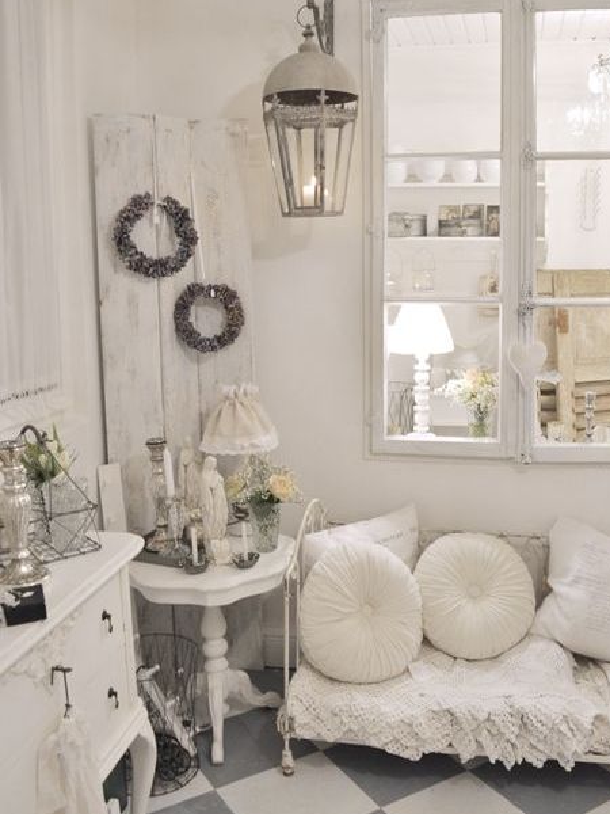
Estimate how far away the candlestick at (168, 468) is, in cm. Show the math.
Opposite edges: (166, 444), (171, 497)
Actual span ≈ 17.1 cm
Span in pixels = sqrt((171 - 166)^2 + (497 - 444)^2) = 53 px
Focal length ≈ 910 px
Depth = focal length * actual span / span in pixels = 910 * 17.1 / 53 = 293.6 cm
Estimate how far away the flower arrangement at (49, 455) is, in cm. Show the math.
Opposite edges: (36, 427), (36, 485)
Actual span ≈ 14.7 cm
Span in pixels = 485 - 427 = 58 px
Depth = focal length * actual span / span in pixels = 910 * 14.7 / 58 = 230.6 cm
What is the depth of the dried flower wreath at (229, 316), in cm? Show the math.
Opposite edges: (172, 318), (245, 318)
Actual span ≈ 25.6 cm
Span in pixels = 245 - 172 = 73 px
Depth = focal length * actual span / span in pixels = 910 * 25.6 / 73 = 319.1 cm
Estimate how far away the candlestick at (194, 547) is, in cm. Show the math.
Opposite edges: (192, 524), (195, 566)
Actual span ≈ 13.1 cm
Span in pixels = sqrt((195 - 192)^2 + (566 - 524)^2) = 42 px
Depth = focal length * actual span / span in pixels = 910 * 13.1 / 42 = 283.8 cm
